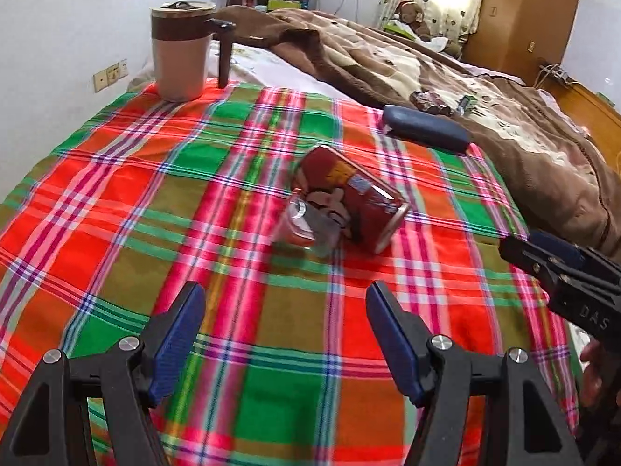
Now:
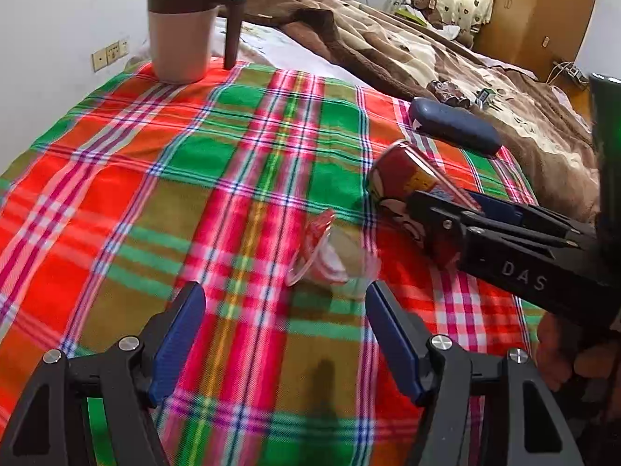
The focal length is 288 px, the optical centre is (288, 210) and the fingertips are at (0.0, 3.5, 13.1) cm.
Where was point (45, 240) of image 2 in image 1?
[71, 222]
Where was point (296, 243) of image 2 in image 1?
[276, 221]
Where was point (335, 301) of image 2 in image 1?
[306, 262]
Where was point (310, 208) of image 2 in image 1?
[288, 196]
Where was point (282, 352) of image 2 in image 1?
[263, 299]
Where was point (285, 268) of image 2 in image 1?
[266, 238]
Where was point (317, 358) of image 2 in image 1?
[292, 304]
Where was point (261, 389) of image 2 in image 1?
[245, 327]
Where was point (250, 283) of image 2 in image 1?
[238, 248]
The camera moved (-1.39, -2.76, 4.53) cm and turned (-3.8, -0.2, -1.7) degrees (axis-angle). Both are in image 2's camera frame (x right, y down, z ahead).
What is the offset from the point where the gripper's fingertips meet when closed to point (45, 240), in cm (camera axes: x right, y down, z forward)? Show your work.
Match in image 1: (71, 222)
Lens distortion: too large to triangulate
Depth by eye: about 13.9 cm
Right of the camera: about -16.1 cm
Down from the camera: about 2.0 cm
Offset = (right, down, depth) - fingertips = (-16.1, 2.0, 13.9) - (0.0, 3.5, 13.1) = (-16.1, -1.5, 0.8) cm
Between the fingers? no
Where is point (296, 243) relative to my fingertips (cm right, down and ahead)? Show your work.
Match in image 1: (276, 221)
Lens distortion: small
Without the rotation = (276, 221) rotated by (3.8, 0.2, 1.7) degrees = (277, 202)
Shift in y = 202 - 243 = -41 px
Pixels from centre = 202 - 210 = -8 px
Depth = (focal length * move down - pixels from centre * move ahead) / shift = (288 * (-2.76) - (-8) * 4.53) / (-41) = (-794.88 - (-36.24)) / (-41) = -758.64 / (-41) = 18.5 cm
Right of the camera = (x - centre x) * depth / focal length = (296 - 288) * 18.5 / 288 = 0.5 cm
Down from the camera = (y - centre y) * depth / focal length = (243 - 210) * 18.5 / 288 = 2.1 cm
Offset = (right, down, depth) - fingertips = (0.5, 2.1, 18.5) - (0.0, 3.5, 13.1) = (0.5, -1.4, 5.4) cm
Between the fingers? no
